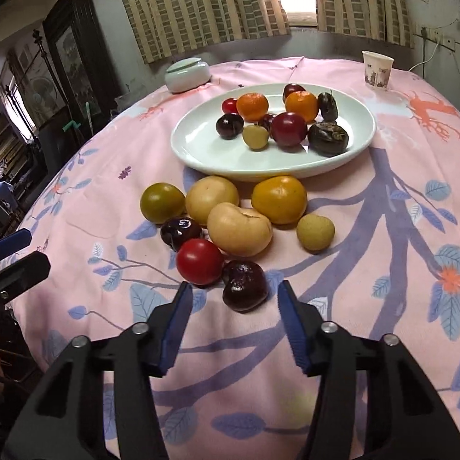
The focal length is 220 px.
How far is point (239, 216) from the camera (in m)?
0.14
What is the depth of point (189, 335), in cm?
13.0
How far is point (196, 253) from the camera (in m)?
0.14
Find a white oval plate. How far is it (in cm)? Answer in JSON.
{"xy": [200, 142], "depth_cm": 27.0}
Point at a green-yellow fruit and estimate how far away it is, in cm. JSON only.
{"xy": [163, 203], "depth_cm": 18.1}
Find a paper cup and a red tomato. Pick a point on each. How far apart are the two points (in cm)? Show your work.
Paper cup: at (378, 69), depth ≈ 27.9 cm
Red tomato: at (200, 261), depth ≈ 13.9 cm
Offset in the image plane ≈ 47.1 cm
Depth offset = 27.9 - 13.9 = 14.0 cm
Total distance = sqrt(offset in the image plane^2 + depth offset^2) = sqrt(47.1^2 + 14.0^2) = 49.1 cm
